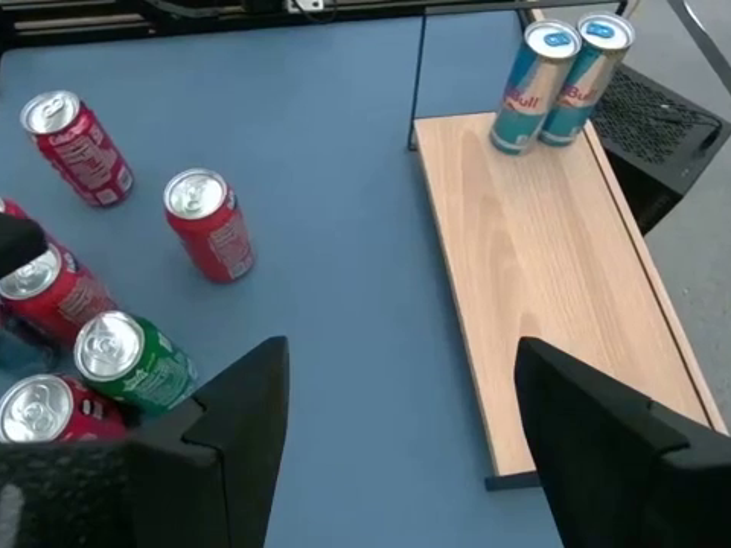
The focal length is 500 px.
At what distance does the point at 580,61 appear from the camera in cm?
46.7

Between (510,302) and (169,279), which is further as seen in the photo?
(169,279)

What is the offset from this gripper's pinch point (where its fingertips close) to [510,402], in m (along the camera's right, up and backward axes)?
(0.119, -0.096, -0.329)

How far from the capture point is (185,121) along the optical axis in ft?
2.058

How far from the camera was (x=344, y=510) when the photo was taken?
0.428 metres

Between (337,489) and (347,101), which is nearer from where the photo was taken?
(337,489)

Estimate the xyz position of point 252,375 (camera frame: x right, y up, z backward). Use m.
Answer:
(-0.019, -0.017, -0.081)

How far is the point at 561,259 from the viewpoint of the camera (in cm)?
50.1

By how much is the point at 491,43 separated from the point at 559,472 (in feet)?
2.411

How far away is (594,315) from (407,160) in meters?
0.279

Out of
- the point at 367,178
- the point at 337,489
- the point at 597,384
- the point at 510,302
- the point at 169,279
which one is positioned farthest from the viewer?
the point at 367,178

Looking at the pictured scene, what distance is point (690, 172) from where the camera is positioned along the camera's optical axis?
0.960 m

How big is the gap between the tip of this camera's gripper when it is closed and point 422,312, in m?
0.410

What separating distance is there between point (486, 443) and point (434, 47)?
21.14 inches

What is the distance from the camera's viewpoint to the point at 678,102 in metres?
1.030

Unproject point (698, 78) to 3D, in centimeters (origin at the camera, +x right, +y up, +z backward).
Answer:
(128.2, 75.4, -189.5)

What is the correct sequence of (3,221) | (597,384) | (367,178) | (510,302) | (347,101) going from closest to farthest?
(597,384) → (3,221) → (510,302) → (367,178) → (347,101)

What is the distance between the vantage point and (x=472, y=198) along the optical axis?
532 millimetres

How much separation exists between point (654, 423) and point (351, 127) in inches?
23.68

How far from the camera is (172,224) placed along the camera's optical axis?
17.22 inches

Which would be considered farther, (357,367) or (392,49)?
(392,49)

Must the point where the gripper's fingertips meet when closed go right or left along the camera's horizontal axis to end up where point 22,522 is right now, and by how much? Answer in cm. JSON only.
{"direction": "left", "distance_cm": 3.6}

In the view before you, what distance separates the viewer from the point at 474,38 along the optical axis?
711 mm

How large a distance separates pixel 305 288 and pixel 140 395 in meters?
0.197

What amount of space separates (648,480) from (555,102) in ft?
1.701

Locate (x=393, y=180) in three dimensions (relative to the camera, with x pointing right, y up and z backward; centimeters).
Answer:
(3.3, 11.2, -59.2)

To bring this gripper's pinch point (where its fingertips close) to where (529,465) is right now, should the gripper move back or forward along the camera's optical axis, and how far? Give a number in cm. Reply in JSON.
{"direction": "forward", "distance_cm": 30.5}
